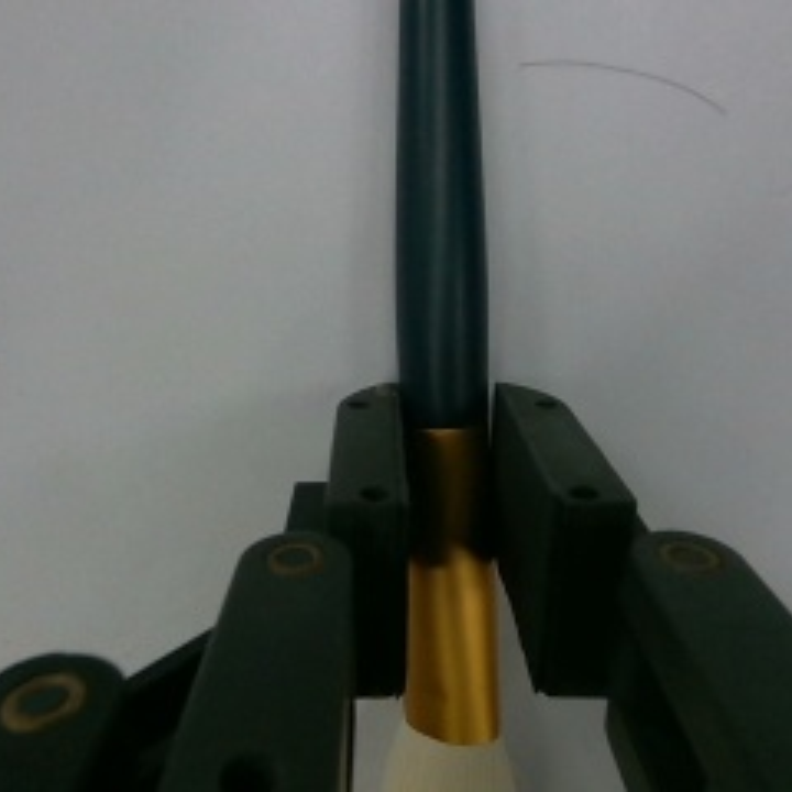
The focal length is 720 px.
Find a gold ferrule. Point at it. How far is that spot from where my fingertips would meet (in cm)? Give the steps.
Where the fingertips would meet: at (450, 443), depth ≈ 11.4 cm
Gold ferrule: at (450, 688), depth ≈ 8.9 cm
Forward = object depth - fingertip depth = 8.9 - 11.4 = -2.5 cm
Right of the fingertips ≈ -0.2 cm
Down from the fingertips ≈ 2.9 cm
Total distance = √(forward² + right² + down²) = √((-2.5)² + (-0.2)² + 2.9²) = 3.8 cm
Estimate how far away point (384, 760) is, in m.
0.111
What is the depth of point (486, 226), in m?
0.104
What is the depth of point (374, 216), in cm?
10.3
